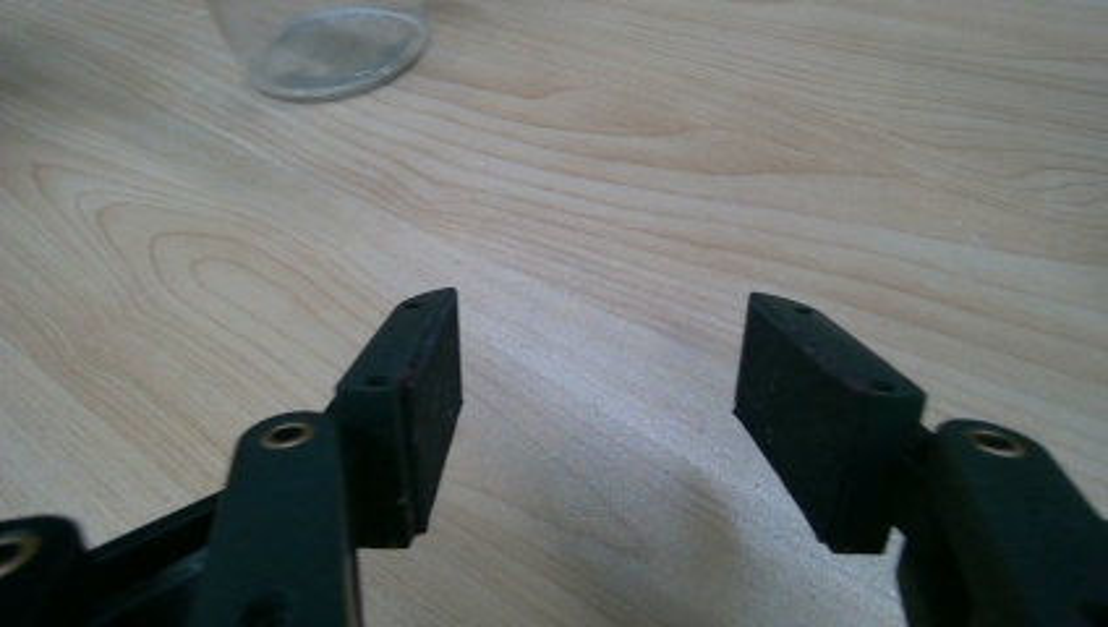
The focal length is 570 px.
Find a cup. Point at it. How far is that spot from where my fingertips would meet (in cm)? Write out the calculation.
Where the fingertips would meet: pixel (598, 346), depth ≈ 11.2 cm
Cup: pixel (317, 48), depth ≈ 19.9 cm
Ahead = object depth - fingertip depth = 19.9 - 11.2 = 8.7 cm
Right of the fingertips ≈ -9.2 cm
Down from the fingertips ≈ -10.0 cm
Total distance = √(ahead² + right² + down²) = √(8.7² + (-9.2)² + (-10.0)²) = 16.1 cm
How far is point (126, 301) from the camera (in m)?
0.16
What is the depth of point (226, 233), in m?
0.18
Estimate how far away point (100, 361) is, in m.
0.15
